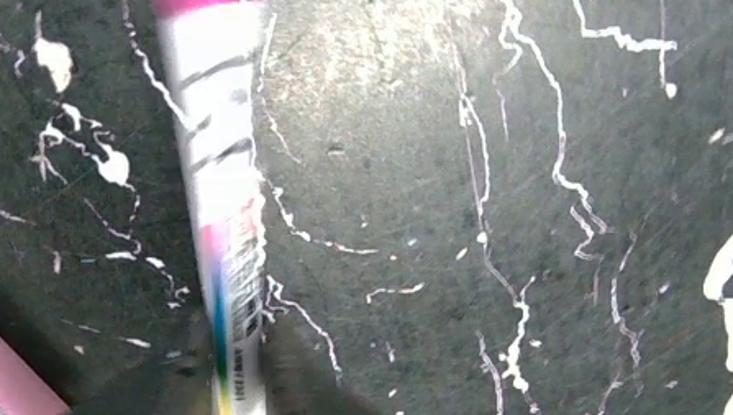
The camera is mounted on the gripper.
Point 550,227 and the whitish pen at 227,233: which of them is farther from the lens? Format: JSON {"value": "point 550,227"}
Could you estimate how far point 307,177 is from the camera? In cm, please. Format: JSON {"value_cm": 14.2}
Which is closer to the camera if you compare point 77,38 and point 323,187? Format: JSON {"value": "point 77,38"}
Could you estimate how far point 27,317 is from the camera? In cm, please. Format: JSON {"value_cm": 13.6}
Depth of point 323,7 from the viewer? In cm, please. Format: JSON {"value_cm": 12.8}
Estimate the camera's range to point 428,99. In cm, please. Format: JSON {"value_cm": 14.2}
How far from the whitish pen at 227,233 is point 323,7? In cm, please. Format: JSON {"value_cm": 4.4}
